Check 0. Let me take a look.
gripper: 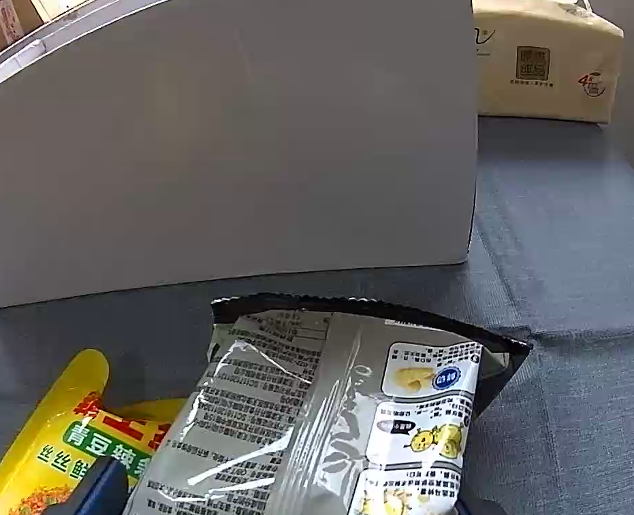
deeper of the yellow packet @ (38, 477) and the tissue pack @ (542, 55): The tissue pack
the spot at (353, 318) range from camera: 4.5 inches
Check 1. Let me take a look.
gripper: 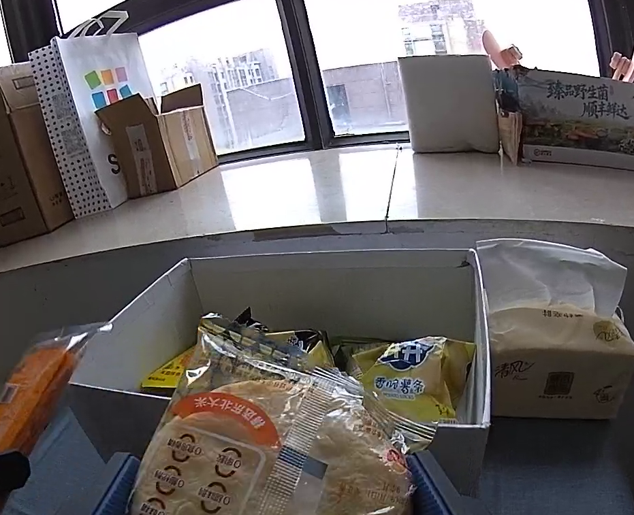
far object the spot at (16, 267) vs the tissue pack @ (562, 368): The spot at (16, 267)
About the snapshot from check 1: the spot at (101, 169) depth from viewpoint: 30.1 inches
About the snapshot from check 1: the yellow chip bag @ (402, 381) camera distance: 9.7 inches
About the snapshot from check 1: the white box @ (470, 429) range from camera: 6.5 inches
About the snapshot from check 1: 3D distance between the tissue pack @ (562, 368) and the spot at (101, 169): 32.9 inches
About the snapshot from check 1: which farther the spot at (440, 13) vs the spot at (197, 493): The spot at (440, 13)
